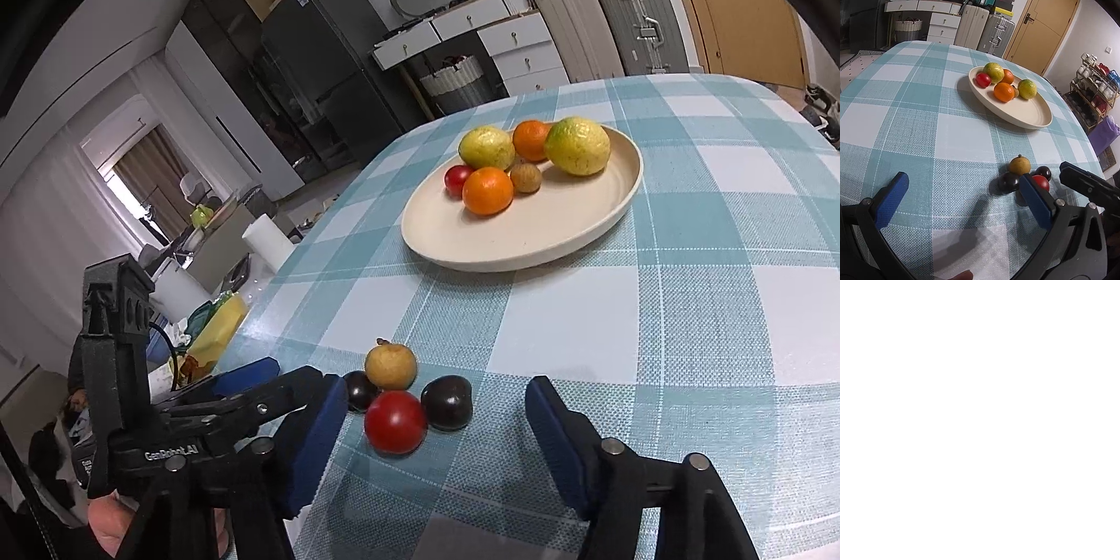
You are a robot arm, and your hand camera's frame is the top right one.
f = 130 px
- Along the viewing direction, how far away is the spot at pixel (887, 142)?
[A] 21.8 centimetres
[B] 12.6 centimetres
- B
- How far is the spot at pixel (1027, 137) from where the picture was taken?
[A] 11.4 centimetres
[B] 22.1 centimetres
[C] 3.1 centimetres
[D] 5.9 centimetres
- B
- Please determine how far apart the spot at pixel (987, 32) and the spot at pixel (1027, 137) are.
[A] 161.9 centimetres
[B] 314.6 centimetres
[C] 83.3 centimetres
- A
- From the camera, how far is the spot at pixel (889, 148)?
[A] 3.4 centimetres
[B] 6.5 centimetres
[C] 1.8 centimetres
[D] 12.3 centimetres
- D
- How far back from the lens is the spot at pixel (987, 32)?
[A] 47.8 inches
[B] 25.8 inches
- A
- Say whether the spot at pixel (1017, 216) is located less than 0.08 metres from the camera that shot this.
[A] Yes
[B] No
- B
